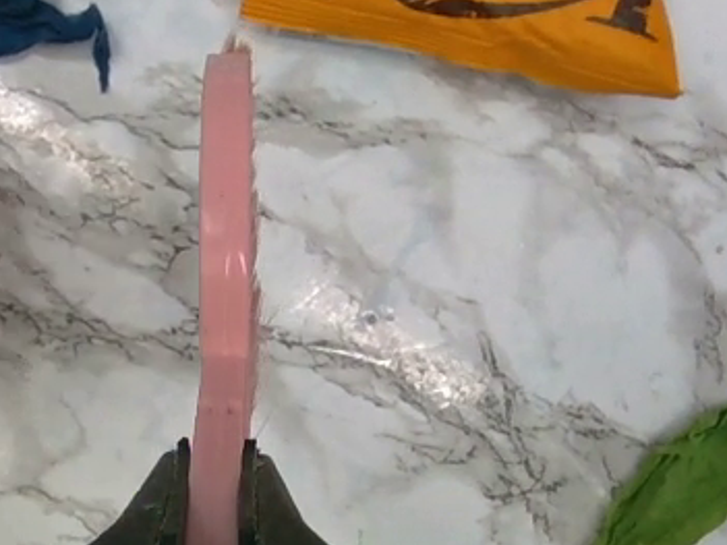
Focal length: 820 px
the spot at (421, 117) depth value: 36.4 centimeters.
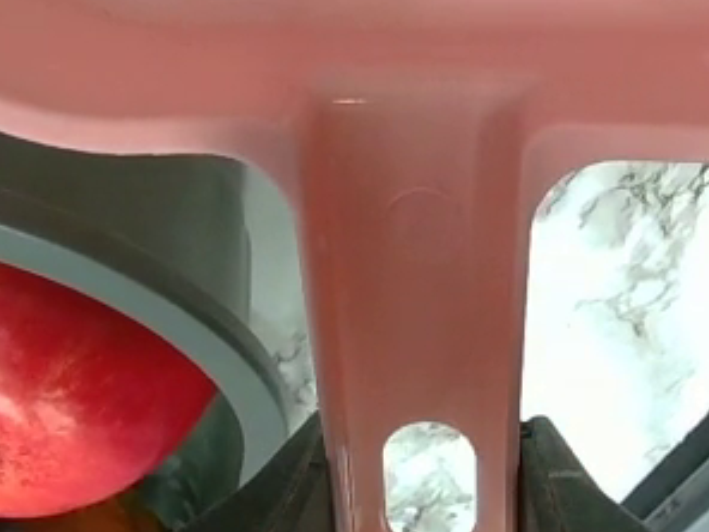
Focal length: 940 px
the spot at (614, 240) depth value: 21.9 centimeters.
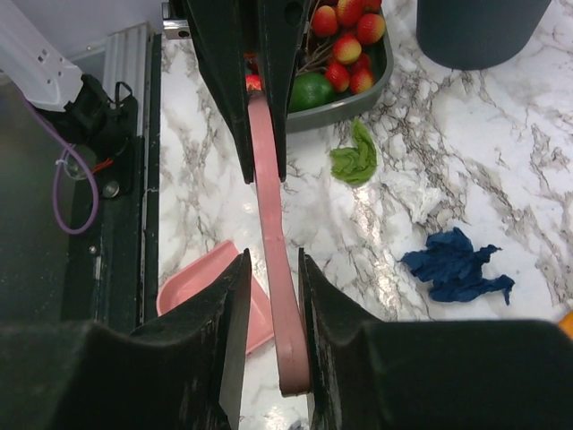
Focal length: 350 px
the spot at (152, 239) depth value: 52.9 centimeters.
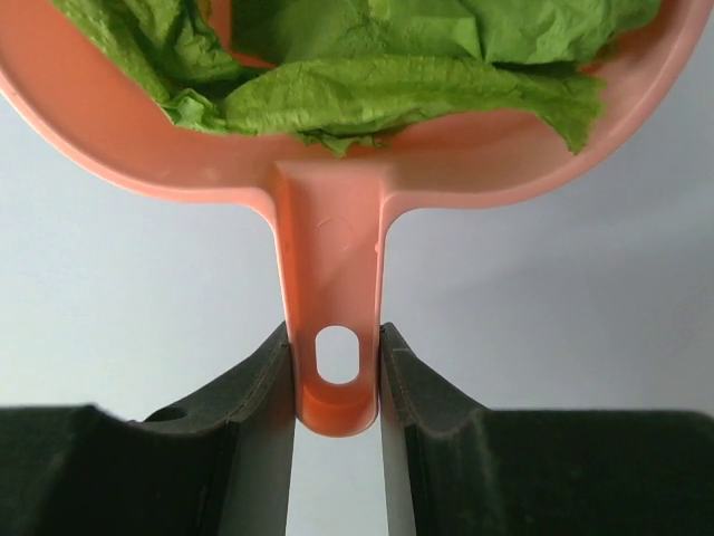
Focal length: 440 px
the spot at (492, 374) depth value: 23.6 centimeters.
